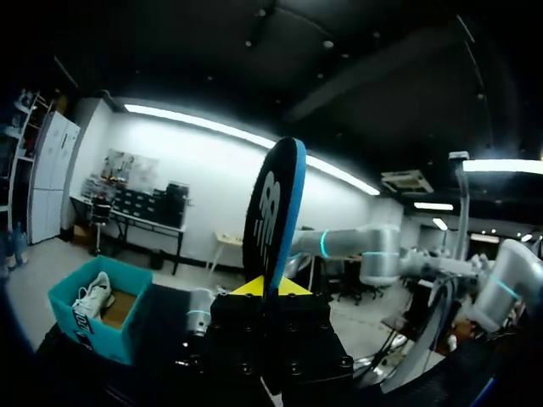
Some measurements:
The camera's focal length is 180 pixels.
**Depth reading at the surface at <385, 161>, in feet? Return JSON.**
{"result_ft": 12}

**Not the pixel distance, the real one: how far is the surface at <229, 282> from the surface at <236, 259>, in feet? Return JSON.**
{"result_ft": 2}

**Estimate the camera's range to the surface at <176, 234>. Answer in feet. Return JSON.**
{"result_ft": 9}

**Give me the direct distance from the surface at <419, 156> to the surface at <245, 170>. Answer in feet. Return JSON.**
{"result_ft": 12}

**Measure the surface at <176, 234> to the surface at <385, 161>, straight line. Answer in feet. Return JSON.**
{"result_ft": 16}

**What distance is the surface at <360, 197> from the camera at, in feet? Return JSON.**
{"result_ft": 14}

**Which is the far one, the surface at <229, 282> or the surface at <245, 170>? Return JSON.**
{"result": "surface at <245, 170>"}

